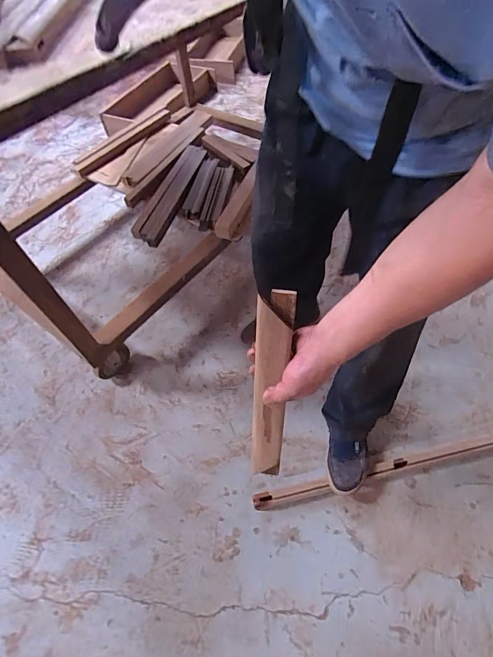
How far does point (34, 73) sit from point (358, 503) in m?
1.061

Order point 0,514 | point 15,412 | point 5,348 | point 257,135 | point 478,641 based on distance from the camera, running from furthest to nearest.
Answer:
1. point 257,135
2. point 5,348
3. point 15,412
4. point 0,514
5. point 478,641

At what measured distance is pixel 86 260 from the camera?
54.17 inches

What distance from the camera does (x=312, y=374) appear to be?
1.449ft

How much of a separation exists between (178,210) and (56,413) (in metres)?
0.715

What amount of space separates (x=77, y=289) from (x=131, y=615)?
976 millimetres

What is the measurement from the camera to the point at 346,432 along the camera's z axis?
872 millimetres

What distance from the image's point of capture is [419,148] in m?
0.427

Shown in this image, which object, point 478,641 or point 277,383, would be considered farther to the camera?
point 478,641

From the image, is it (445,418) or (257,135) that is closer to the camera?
(445,418)

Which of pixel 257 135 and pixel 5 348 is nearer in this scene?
pixel 5 348

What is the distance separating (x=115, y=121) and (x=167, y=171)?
78.9 centimetres

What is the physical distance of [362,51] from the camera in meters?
0.305

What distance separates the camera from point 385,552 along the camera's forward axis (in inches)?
31.90

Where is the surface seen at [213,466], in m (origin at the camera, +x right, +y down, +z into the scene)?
(-0.085, 0.354, 0.920)

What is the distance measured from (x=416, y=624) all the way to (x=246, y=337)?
751mm

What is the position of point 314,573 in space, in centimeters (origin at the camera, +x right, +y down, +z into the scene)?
(15.1, 54.3, 79.5)

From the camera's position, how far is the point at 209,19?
65.8 cm

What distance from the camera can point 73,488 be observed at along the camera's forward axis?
0.914m

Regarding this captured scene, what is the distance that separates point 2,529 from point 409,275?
1057 mm

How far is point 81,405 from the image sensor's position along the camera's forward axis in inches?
40.84

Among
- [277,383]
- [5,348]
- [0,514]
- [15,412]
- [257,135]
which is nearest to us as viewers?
[277,383]

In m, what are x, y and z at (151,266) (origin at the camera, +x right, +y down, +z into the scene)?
(-0.352, -0.230, 1.340)
